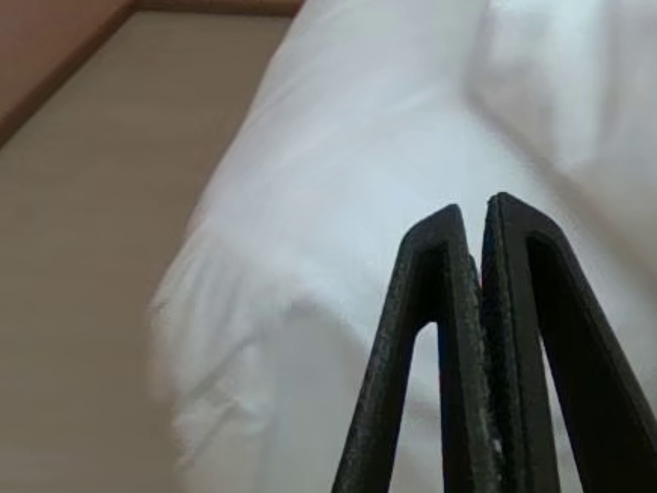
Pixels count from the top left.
The distance between the lens and the point at x=547, y=34 is 54 cm.
The vector from the point at x=254, y=53 to the point at x=527, y=59 has a length of 198 cm.
Of the point at x=106, y=139 and the point at x=458, y=61, the one nearer the lens is the point at x=458, y=61.
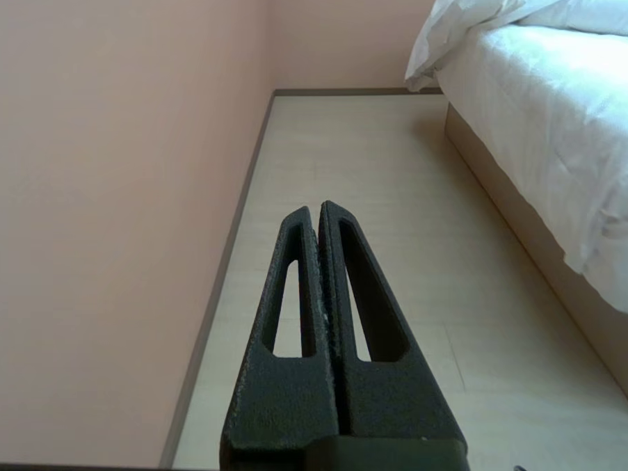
The distance between the lens and the floor at x=387, y=213 is 157 cm.
The vector from the floor at x=387, y=213 to the point at x=362, y=101 has a length of 132 cm.
Of the point at x=413, y=108 and the point at x=206, y=415, the one nearer the lens is the point at x=206, y=415.
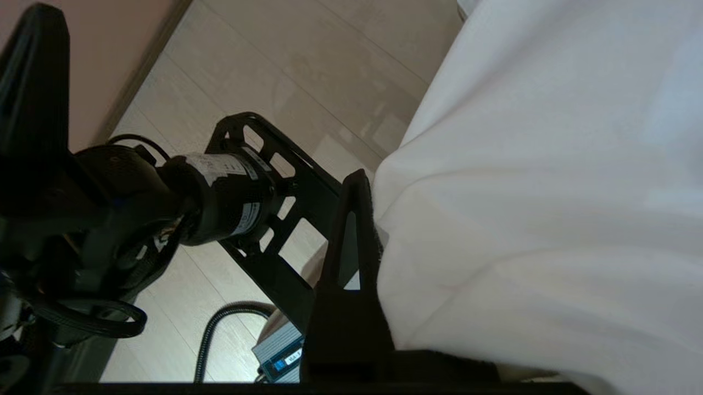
The distance between the lens and the point at x=346, y=23 is 91 cm.
The vector from the point at x=222, y=334 to the point at x=261, y=74 has a length of 82 cm.
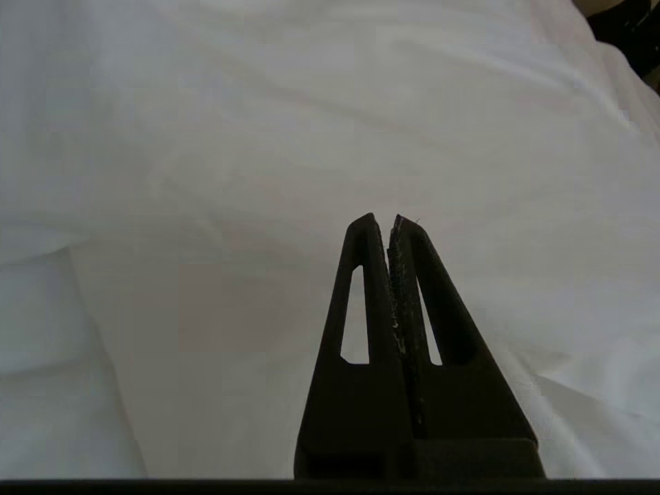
The distance between the lens and the point at x=615, y=23 is 159 cm.
The vector from the dark bag at x=636, y=27 to the point at x=194, y=373 has a length of 201 cm.
